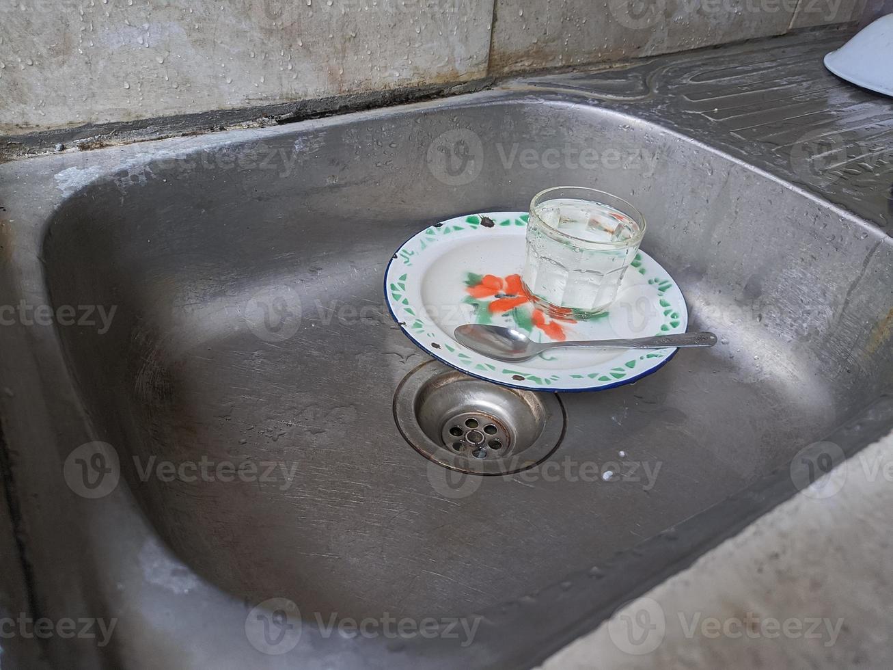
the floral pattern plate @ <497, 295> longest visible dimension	207 millimeters
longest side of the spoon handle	106 millimeters
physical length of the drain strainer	116 millimeters
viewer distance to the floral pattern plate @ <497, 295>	601 millimeters
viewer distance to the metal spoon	548 millimeters
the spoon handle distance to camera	537 millimeters
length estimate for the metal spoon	170 millimeters
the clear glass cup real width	74 millimeters
